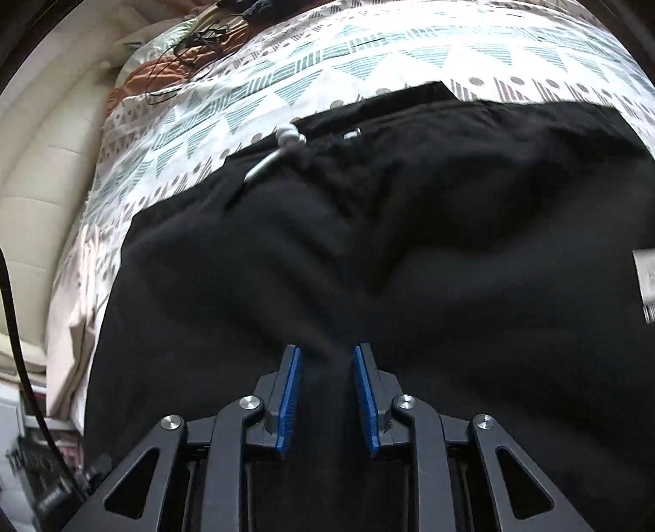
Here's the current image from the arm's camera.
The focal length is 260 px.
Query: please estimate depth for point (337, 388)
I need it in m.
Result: It's roughly 0.104 m from the lens.
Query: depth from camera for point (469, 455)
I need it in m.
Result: Roughly 0.053 m.
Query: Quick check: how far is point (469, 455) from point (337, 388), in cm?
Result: 6.3 cm
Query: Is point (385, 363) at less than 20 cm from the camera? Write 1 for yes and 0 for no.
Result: 1
